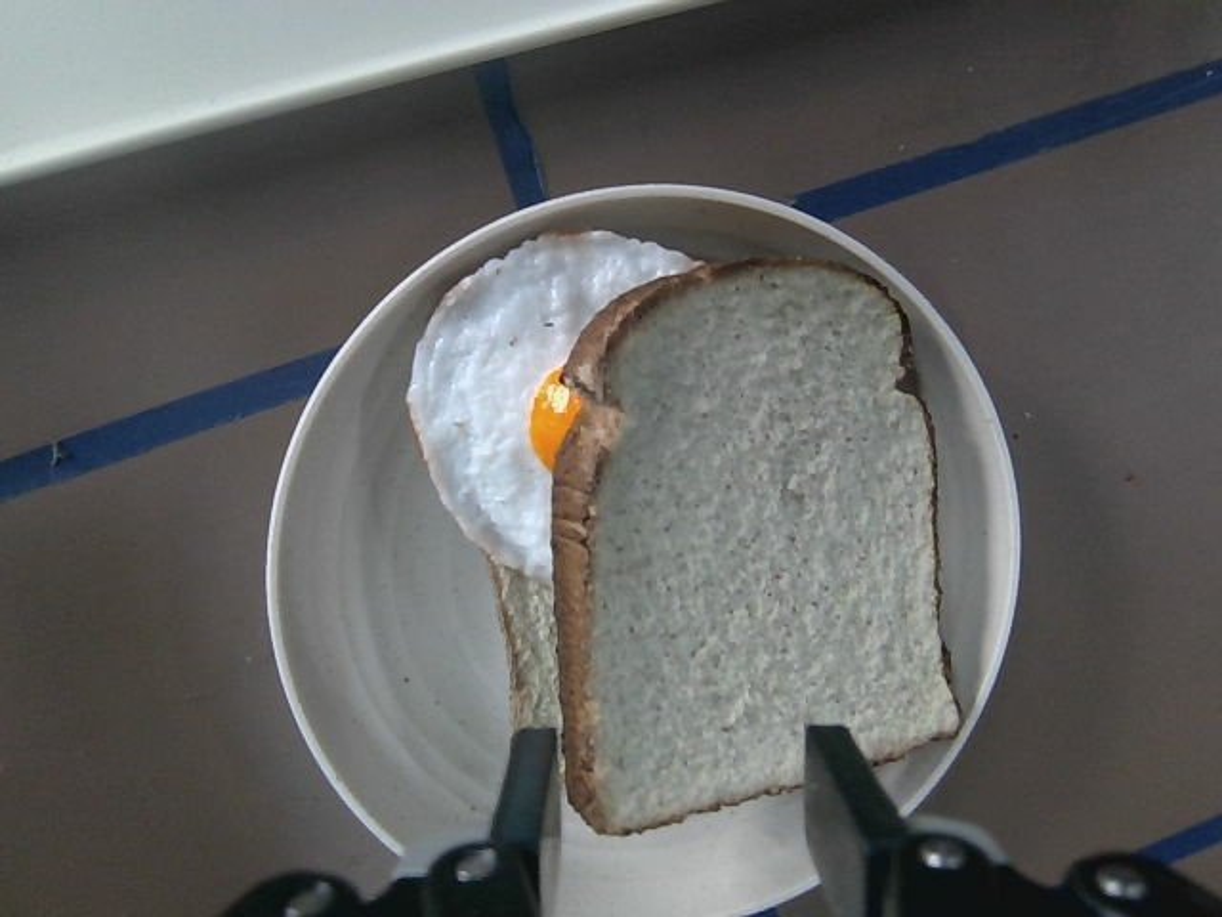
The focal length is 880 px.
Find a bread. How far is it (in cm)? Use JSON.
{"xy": [745, 545], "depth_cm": 21.8}
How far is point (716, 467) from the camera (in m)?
0.213
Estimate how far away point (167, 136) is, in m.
0.218
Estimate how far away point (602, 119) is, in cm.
23.9
